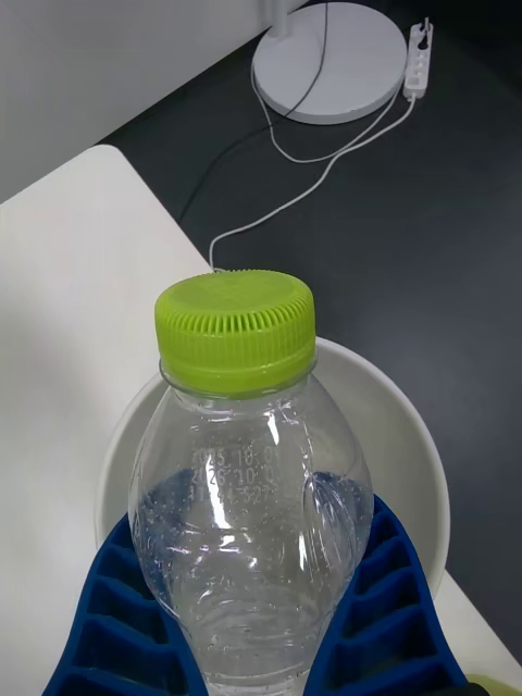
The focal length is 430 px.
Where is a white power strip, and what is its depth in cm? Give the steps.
Location: (421, 39)
Edge pixels: (408, 57), (429, 59)
Span in pixels = sqrt((429 - 408)^2 + (59 - 57)^2) = 21 px
Physical span: about 7.7 cm
Depth = focal length * physical span / span in pixels = 430 * 7.7 / 21 = 157.7 cm
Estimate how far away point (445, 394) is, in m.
1.184
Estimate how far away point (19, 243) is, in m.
0.613
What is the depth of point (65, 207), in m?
0.623
